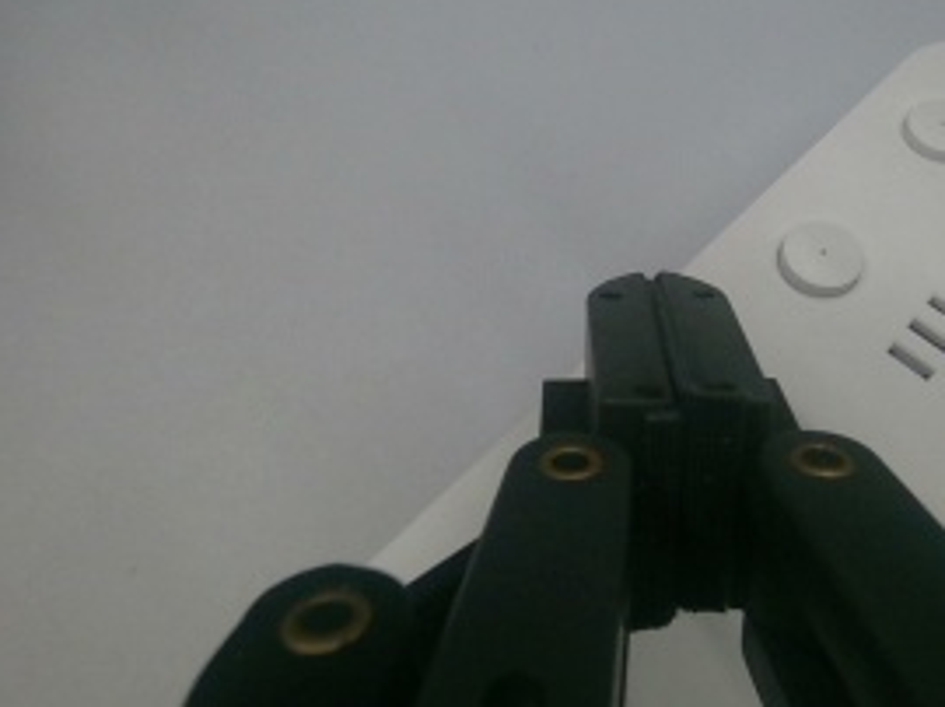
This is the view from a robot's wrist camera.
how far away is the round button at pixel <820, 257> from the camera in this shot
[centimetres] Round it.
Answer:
13 cm
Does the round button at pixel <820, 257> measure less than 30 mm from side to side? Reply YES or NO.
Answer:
YES
